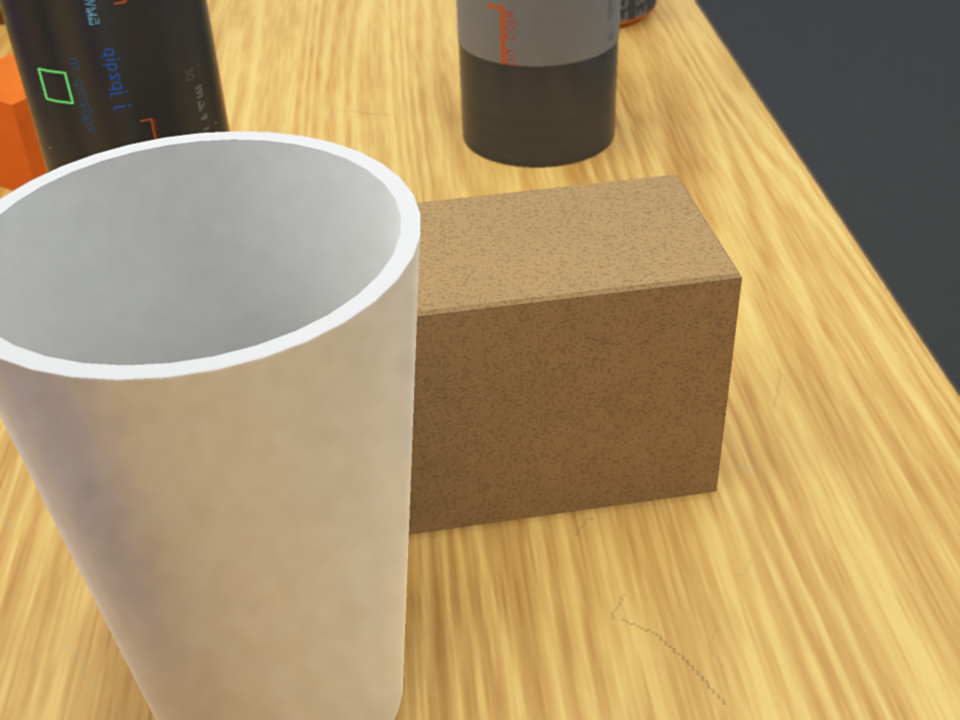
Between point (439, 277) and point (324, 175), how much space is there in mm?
56

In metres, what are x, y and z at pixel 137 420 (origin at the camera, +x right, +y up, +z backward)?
(-0.047, -0.008, -0.159)

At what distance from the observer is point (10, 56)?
0.44 m

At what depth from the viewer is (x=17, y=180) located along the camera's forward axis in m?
0.43

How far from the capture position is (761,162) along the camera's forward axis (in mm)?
435

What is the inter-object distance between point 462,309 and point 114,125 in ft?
0.40

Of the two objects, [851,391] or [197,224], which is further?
[851,391]

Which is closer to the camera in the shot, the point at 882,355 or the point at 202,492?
the point at 202,492

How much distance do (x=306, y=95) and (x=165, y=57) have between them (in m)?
0.19

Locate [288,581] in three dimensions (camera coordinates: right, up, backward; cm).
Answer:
(-3.1, -3.6, -18.8)

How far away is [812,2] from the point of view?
2.28m

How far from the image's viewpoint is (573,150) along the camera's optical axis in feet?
1.43

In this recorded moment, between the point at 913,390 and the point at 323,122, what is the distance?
0.26m

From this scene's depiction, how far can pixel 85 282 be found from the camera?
210mm

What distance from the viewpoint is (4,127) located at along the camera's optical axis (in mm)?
417

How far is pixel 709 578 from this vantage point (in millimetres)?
272

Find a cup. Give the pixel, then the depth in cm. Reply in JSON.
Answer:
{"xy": [236, 454], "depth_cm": 16.6}
